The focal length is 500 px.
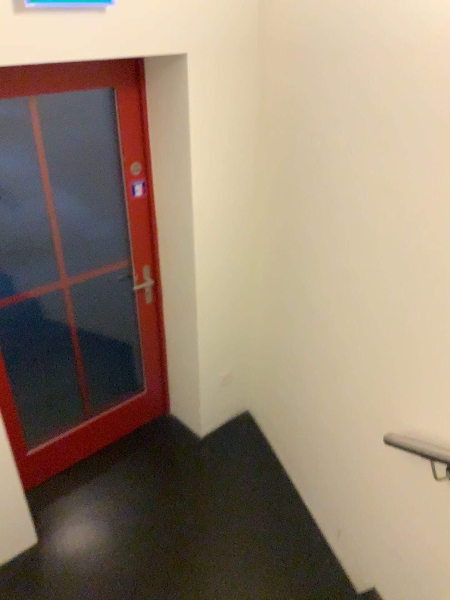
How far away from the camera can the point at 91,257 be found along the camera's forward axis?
367cm

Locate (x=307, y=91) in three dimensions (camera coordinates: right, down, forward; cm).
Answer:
(31, -76, 191)

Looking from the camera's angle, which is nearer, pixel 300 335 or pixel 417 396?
pixel 417 396

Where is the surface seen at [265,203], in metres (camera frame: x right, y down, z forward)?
(0.20, -0.45, 2.51)

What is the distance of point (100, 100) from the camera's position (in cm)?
307

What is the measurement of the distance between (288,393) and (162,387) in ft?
3.01

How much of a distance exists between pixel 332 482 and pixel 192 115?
1.74 metres

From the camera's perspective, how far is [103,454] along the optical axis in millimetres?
2953

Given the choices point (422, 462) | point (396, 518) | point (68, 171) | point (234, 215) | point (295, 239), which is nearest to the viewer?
point (422, 462)

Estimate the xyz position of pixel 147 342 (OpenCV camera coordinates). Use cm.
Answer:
(-45, 29, 299)

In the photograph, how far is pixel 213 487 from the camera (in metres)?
2.75

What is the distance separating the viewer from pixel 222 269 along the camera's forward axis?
2.69 m

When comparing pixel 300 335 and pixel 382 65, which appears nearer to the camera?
pixel 382 65

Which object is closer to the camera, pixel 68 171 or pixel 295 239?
pixel 295 239

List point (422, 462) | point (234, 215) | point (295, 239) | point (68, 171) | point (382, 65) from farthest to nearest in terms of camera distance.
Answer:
point (68, 171) → point (234, 215) → point (295, 239) → point (422, 462) → point (382, 65)

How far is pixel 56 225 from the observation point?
3.56 meters

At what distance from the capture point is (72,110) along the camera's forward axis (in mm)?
3189

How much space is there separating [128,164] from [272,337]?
1.17 m

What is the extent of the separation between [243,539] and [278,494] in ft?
1.08

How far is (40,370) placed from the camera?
341 centimetres

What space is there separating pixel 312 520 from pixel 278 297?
1.13m

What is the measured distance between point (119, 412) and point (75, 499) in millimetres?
547

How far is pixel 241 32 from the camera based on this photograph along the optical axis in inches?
85.1
